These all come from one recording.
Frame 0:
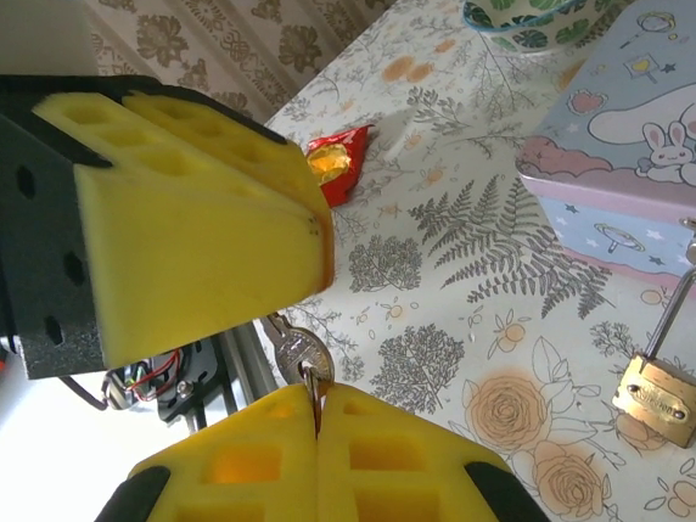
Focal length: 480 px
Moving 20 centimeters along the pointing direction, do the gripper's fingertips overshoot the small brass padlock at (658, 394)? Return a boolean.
True
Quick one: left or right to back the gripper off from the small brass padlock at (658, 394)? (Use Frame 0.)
left
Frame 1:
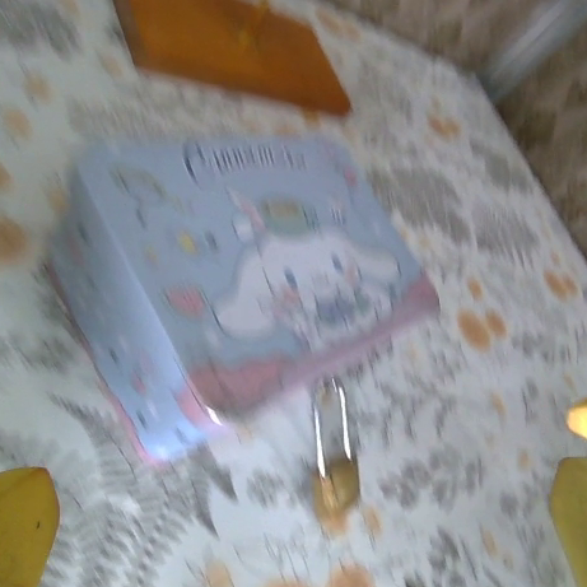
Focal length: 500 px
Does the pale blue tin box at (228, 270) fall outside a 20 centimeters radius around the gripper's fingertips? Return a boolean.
False
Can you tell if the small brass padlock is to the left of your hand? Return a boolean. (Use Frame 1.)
False
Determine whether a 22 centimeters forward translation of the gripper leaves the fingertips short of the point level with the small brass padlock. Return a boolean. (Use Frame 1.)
False
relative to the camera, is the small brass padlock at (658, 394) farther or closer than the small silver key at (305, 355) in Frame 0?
farther
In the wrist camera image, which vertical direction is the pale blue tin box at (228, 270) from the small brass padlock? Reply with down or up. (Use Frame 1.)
up
